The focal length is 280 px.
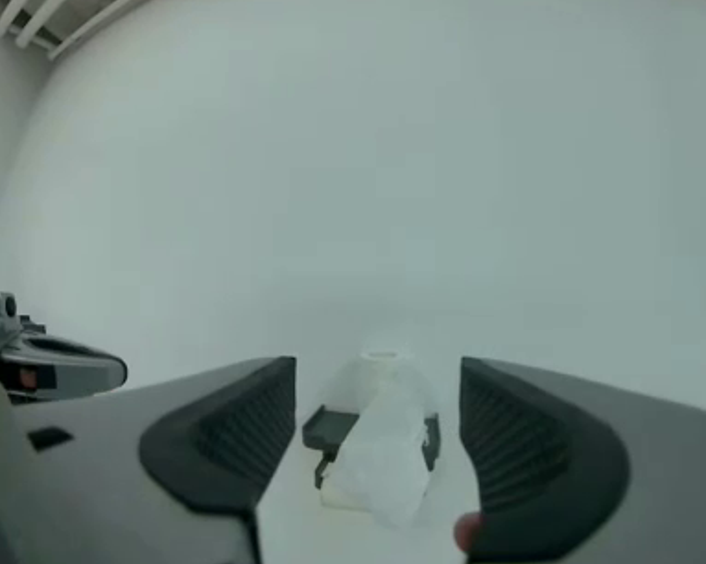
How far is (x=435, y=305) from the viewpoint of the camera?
391mm

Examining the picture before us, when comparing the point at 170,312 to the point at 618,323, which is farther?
the point at 170,312

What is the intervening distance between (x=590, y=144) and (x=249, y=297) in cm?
63.7

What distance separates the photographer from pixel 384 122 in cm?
42.1

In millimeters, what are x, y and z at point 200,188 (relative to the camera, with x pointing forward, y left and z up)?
(505, 312, 176)

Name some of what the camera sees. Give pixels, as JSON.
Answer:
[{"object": "roll", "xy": [384, 423]}, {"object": "holder", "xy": [332, 430]}]

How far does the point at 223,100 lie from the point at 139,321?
0.514m

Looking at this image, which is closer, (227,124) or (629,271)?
(629,271)

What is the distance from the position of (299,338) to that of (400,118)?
40.0cm

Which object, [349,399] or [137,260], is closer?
[349,399]

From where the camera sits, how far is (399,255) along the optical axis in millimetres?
407

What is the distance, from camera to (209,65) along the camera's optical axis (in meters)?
0.540

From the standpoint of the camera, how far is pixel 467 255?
38.3 centimetres

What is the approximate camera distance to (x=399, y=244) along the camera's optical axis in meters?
0.408

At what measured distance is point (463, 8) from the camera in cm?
39.0

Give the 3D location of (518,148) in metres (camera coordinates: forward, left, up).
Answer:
(0.365, -0.268, 0.207)

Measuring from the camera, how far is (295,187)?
453 millimetres

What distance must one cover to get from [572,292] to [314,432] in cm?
40.6
